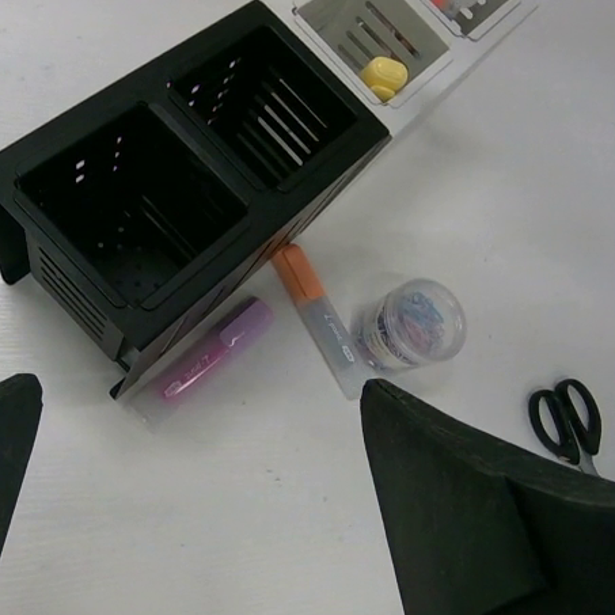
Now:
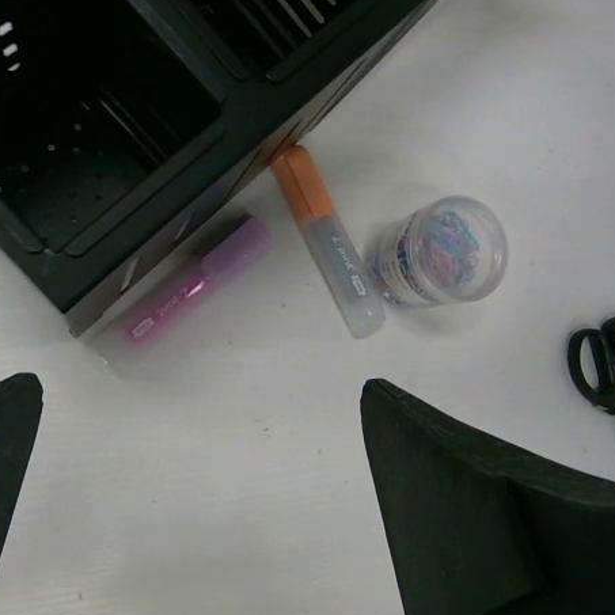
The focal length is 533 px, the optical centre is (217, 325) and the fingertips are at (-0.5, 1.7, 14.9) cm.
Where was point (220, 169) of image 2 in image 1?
[246, 252]
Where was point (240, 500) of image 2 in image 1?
[258, 543]
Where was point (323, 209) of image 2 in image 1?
[316, 293]
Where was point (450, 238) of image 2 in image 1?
[419, 313]
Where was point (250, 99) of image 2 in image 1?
[267, 203]
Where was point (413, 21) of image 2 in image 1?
[375, 152]
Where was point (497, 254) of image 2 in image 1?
[458, 323]
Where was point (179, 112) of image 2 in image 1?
[212, 214]
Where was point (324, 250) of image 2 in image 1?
[318, 326]
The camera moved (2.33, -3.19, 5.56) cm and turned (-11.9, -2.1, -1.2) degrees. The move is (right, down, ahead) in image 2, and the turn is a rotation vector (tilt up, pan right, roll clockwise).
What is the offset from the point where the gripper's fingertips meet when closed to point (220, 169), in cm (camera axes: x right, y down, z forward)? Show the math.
Same point in image 1: (246, 252)
Lens distortion: small
Without the rotation = (246, 252) rotated by (11.9, 2.1, 1.2) degrees = (271, 135)
Parallax in x = 271 - 220 = 51 px
Pixels from centre = 271 - 217 = 54 px
Depth = (focal length * move right - pixels from centre * move ahead) / parallax = (533 * 2.33 - 54 * 5.56) / 51 = (1241.89 - 300.24) / 51 = 941.65 / 51 = 18.5 cm
Right of the camera = (x - centre x) * depth / focal length = (220 - 217) * 18.5 / 533 = 0.1 cm
Down from the camera = (y - centre y) * depth / focal length = (169 - 325) * 18.5 / 533 = -5.4 cm
From the fingertips = (right, down, depth) - fingertips = (0.1, -5.4, 18.5) - (-0.5, 1.7, 14.9) = (0.6, -7.1, 3.6) cm
Between the fingers? no
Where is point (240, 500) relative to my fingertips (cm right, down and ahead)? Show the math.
Same point in image 1: (258, 543)
Lens distortion: small
Without the rotation = (258, 543) rotated by (11.9, 2.1, 1.2) degrees = (272, 424)
Parallax in y = 424 - 500 = -76 px
Pixels from centre = 424 - 325 = 99 px
Depth = (focal length * move down - pixels from centre * move ahead) / parallax = (533 * (-3.19) - 99 * 5.56) / (-76) = (-1700.27 - 550.44) / (-76) = -2250.71 / (-76) = 29.6 cm
Right of the camera = (x - centre x) * depth / focal length = (240 - 217) * 29.6 / 533 = 1.3 cm
Down from the camera = (y - centre y) * depth / focal length = (500 - 325) * 29.6 / 533 = 9.7 cm
From the fingertips = (right, down, depth) - fingertips = (1.3, 9.7, 29.6) - (-0.5, 1.7, 14.9) = (1.8, 8.0, 14.7) cm
Between the fingers? no
